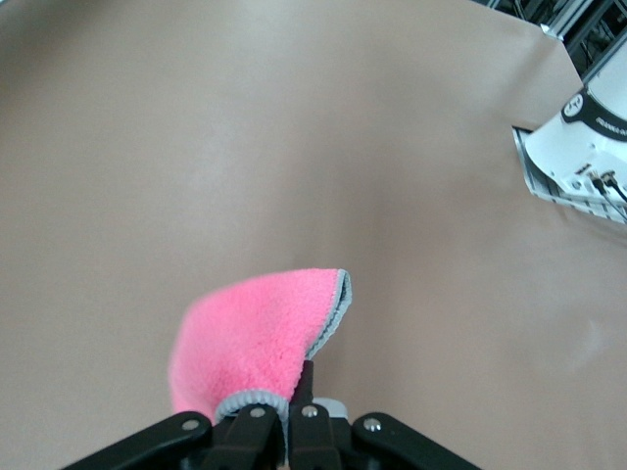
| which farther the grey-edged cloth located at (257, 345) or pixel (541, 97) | pixel (541, 97) |
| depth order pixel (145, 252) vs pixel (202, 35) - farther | pixel (202, 35) |
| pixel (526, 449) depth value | 42 cm |
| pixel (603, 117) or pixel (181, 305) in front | pixel (181, 305) |
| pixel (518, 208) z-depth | 66 cm |
